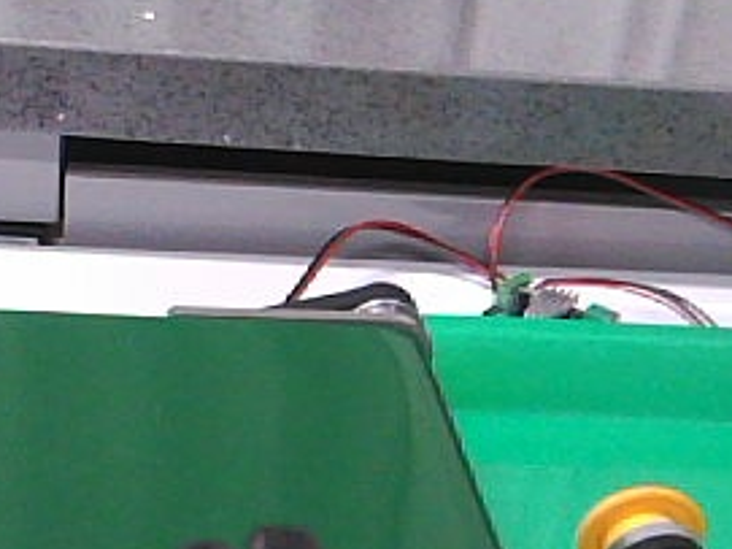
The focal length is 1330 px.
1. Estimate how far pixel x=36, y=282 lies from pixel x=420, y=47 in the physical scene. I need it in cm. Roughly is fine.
~19 cm
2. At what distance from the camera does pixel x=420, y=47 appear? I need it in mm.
~567 mm
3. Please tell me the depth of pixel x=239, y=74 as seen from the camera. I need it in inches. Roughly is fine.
~21 in
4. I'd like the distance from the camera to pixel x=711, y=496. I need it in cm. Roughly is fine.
~46 cm
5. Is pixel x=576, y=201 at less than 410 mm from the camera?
No
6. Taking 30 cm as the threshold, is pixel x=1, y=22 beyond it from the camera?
Yes
